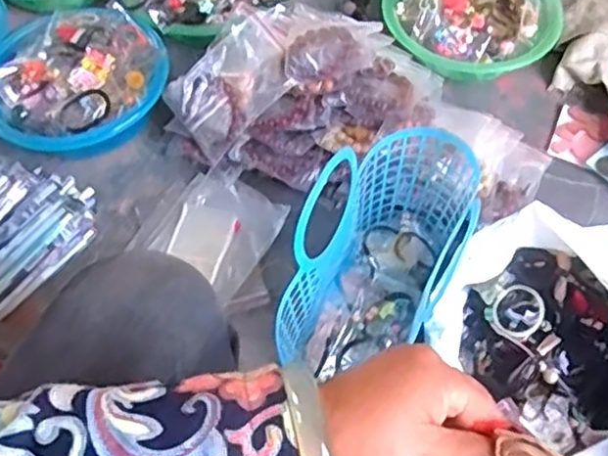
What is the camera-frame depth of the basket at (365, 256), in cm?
64.5
